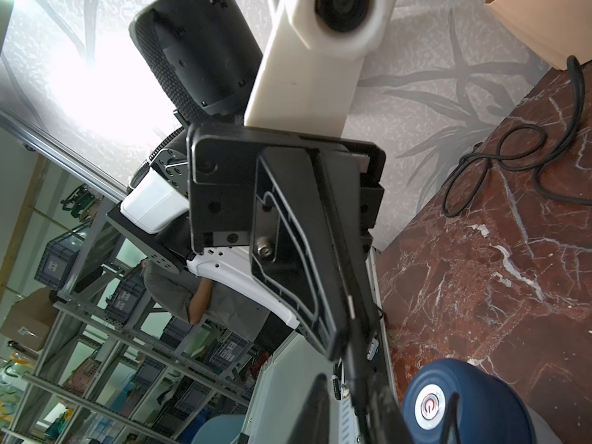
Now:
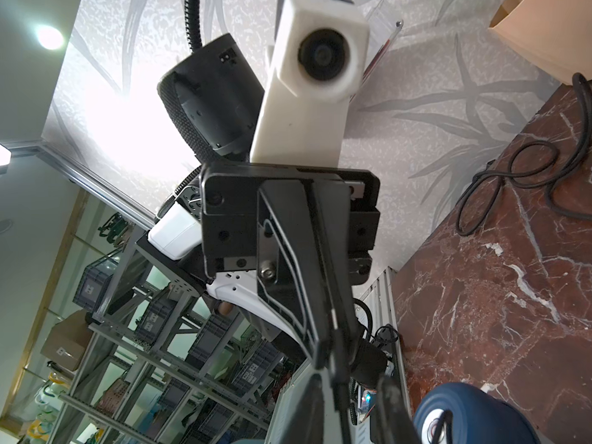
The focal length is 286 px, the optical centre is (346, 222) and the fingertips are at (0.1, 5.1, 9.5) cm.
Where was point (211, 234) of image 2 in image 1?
[200, 206]
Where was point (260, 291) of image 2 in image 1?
[255, 269]
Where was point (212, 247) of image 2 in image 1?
[200, 220]
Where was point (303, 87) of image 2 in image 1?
[317, 37]
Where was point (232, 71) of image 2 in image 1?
[222, 16]
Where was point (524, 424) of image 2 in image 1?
[514, 398]
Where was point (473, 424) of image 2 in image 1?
[467, 398]
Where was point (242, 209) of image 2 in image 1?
[237, 179]
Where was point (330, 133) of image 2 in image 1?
[339, 97]
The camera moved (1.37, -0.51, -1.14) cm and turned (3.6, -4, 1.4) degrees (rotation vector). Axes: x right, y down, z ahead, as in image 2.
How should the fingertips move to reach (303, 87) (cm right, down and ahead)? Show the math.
In image 1: (317, 37)
Lens distortion: small
With the camera's turn undone = (317, 37) rotated by (-3.6, 4, -1.4) degrees = (334, 63)
Shift in x = 334 - 303 = 31 px
Pixels from centre = 334 - 346 = -12 px
Depth = (focal length * move right - pixels from centre * move ahead) / shift = (286 * 1.37 - (-12) * (-1.14)) / 31 = (391.82 - 13.68) / 31 = 378.14 / 31 = 12.2 cm
Right of the camera ≈ -1.8 cm
Down from the camera ≈ -5.4 cm
From the fingertips = (right, down, depth) - fingertips = (-1.8, -5.4, 12.2) - (0.1, 5.1, 9.5) = (-1.9, -10.5, 2.7) cm
Between the fingers? no
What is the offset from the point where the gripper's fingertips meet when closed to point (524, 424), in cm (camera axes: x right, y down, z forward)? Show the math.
In image 1: (514, 398)
Lens distortion: small
With the camera's turn undone = (514, 398) rotated by (-3.6, 4, -1.4) degrees = (555, 428)
Shift in x = 555 - 524 = 31 px
Pixels from centre = 555 - 346 = 209 px
Depth = (focal length * move right - pixels from centre * move ahead) / shift = (286 * 1.37 - 209 * (-1.14)) / 31 = (391.82 - (-238.26)) / 31 = 630.08 / 31 = 20.3 cm
Right of the camera ≈ 12.7 cm
Down from the camera ≈ 13.4 cm
From the fingertips = (right, down, depth) - fingertips = (12.7, 13.4, 20.3) - (0.1, 5.1, 9.5) = (12.6, 8.3, 10.8) cm
Between the fingers? no
